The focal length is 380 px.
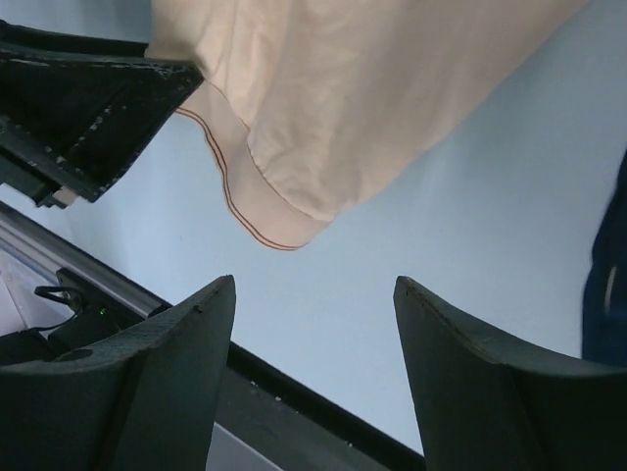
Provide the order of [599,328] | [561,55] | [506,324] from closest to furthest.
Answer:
[561,55]
[599,328]
[506,324]

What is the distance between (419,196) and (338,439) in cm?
25.0

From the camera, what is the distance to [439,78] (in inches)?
6.61

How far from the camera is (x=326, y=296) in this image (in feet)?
0.886

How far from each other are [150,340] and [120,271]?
1.213ft

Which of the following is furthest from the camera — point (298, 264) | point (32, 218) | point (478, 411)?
point (32, 218)

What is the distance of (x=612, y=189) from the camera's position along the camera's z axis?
158mm

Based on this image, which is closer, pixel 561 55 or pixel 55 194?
pixel 561 55

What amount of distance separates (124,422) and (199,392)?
0.040 metres

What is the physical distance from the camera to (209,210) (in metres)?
0.294

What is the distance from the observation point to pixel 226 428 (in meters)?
0.448

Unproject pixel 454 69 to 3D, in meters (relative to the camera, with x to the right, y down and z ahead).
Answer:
(0.059, -0.069, 0.162)

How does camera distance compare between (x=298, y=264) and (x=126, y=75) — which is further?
(x=298, y=264)

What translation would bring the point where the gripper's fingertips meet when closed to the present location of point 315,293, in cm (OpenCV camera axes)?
(0.3, 2.7, 12.5)

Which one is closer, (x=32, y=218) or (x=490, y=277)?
(x=490, y=277)

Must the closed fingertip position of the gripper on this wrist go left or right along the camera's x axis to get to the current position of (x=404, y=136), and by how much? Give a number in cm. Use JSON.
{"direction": "right", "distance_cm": 4.6}

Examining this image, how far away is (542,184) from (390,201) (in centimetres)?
7.3

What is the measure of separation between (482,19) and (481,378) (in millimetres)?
137

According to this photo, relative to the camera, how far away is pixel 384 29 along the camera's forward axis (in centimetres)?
16.7

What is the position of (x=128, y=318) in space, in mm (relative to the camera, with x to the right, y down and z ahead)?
(-207, 97, 428)

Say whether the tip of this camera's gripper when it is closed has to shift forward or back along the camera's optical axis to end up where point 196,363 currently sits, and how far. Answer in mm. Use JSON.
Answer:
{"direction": "back", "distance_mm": 48}

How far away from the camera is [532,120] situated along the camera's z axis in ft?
0.528

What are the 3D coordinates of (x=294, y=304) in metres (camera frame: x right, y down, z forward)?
(-0.015, 0.055, 0.292)

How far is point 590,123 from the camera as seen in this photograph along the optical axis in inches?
5.96

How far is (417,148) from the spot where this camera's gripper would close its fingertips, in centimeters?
8.8

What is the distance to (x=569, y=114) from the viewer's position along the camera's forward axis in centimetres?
15.4

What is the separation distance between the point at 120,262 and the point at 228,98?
0.848ft
